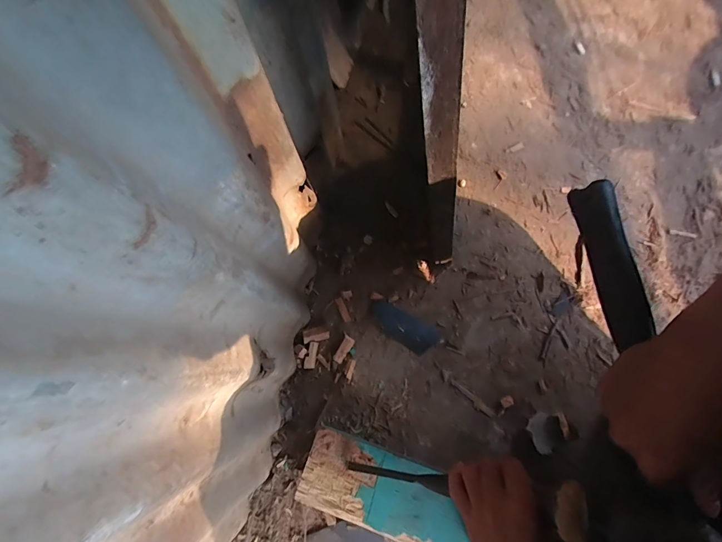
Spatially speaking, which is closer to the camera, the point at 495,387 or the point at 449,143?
the point at 449,143

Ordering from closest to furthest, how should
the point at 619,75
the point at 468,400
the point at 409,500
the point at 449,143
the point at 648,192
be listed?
the point at 449,143 < the point at 409,500 < the point at 468,400 < the point at 648,192 < the point at 619,75

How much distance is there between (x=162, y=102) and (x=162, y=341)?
0.135 metres

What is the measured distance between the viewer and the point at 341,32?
2.559ft

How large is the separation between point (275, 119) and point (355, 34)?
0.534m

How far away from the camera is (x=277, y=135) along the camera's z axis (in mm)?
370

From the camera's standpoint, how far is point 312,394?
1.942 ft

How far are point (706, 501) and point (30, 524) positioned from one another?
41.4cm

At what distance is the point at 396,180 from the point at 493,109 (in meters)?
0.238

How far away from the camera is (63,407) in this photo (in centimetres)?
15.7

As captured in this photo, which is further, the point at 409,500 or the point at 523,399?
the point at 523,399

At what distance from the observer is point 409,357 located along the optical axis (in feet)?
1.949

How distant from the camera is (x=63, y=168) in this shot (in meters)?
0.142

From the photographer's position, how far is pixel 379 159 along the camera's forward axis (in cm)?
71.4

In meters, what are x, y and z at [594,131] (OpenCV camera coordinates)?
(0.435, -0.259, 0.712)

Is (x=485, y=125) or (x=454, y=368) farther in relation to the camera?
(x=485, y=125)

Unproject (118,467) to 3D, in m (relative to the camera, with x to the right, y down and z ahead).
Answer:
(-0.136, 0.111, 0.216)

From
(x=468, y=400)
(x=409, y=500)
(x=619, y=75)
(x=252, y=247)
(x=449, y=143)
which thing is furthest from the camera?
(x=619, y=75)

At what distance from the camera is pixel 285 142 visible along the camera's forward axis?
1.266 feet

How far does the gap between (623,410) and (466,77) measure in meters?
0.664

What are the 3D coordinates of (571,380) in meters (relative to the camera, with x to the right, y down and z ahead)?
(0.320, 0.166, 0.582)

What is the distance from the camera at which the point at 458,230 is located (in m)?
0.664

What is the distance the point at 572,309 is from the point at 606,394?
1.133 ft
